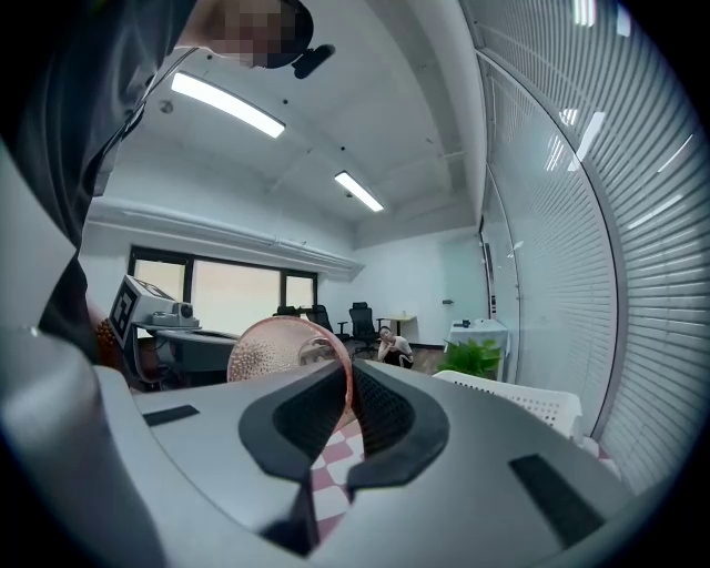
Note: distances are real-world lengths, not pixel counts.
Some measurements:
The point at (482, 156) is how far from the point at (310, 292)?
Approximately 384 cm.
What's the z-distance of the point at (346, 265) from the camera?
Approximately 423 cm.
I'd like the distance from the camera to the point at (291, 306).
Approximately 315 cm.
